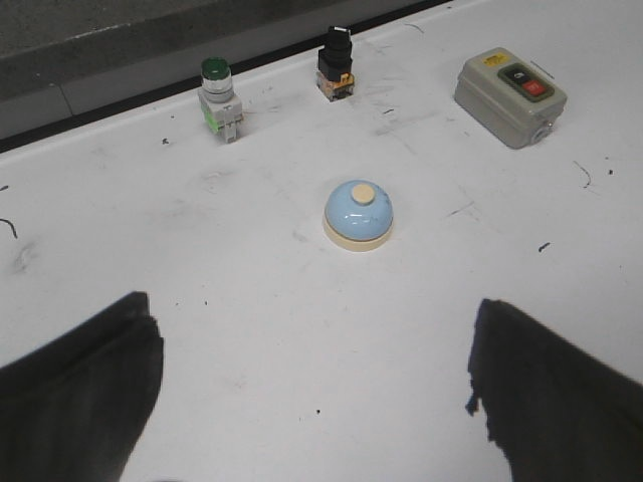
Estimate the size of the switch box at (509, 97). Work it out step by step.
True size: about 11.0 cm
Edge pixels: (465, 64), (551, 130)
Apparent size = sqrt((551 - 465)^2 + (130 - 64)^2) = 108 px
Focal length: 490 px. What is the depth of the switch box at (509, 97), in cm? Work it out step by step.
Depth = focal length * true size / apparent size = 490 * 11.0 / 108 = 49.9 cm
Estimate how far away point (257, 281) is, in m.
0.404
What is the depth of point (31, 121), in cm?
47.4
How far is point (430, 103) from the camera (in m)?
0.544
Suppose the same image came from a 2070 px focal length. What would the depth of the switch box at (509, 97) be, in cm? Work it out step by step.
Depth = focal length * true size / apparent size = 2070 * 11.0 / 108 = 210.8 cm
